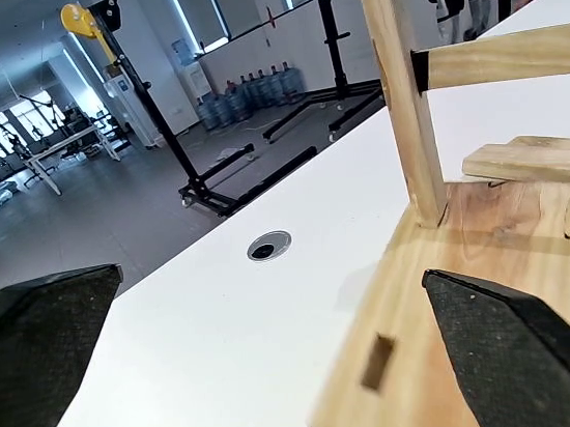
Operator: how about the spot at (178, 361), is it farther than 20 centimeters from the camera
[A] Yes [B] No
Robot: [A]
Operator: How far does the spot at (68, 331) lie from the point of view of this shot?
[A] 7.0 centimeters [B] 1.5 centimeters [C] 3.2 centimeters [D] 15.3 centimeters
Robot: [A]
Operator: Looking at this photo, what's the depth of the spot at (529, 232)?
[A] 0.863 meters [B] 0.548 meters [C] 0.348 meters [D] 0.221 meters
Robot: [D]
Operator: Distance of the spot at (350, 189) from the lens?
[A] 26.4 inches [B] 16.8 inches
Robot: [B]
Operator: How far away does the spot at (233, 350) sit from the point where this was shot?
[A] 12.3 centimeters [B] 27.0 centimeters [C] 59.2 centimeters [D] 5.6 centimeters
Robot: [B]
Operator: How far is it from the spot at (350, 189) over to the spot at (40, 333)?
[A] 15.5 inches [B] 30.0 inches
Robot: [A]
